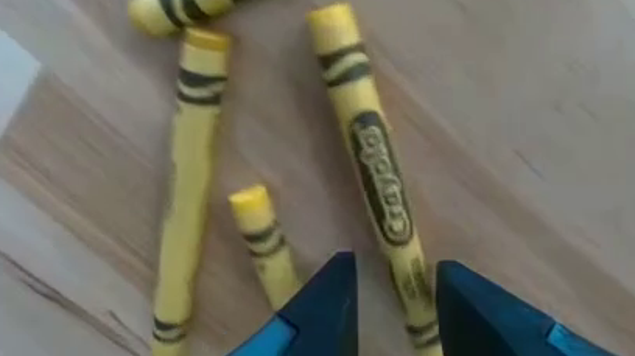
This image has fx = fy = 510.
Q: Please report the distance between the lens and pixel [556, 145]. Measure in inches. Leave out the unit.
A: 3.8
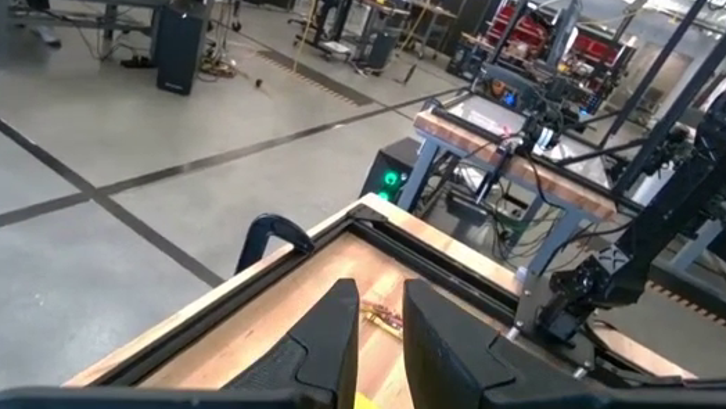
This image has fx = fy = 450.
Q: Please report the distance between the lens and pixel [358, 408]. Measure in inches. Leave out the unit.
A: 15.9
